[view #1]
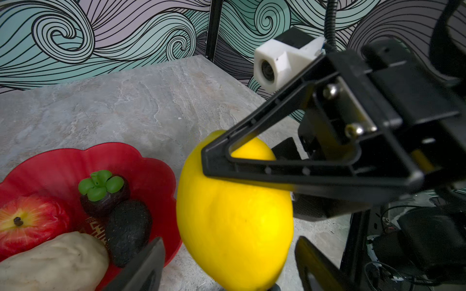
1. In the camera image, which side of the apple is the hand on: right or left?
right
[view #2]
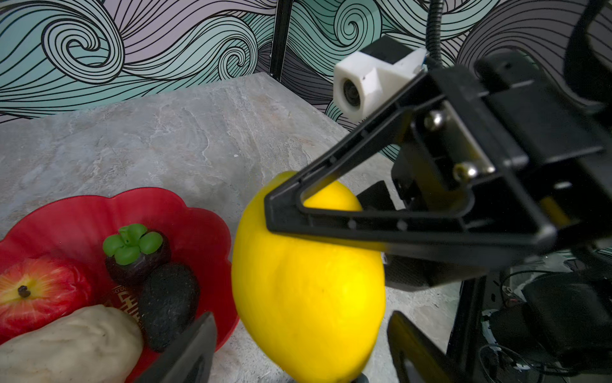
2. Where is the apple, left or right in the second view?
left
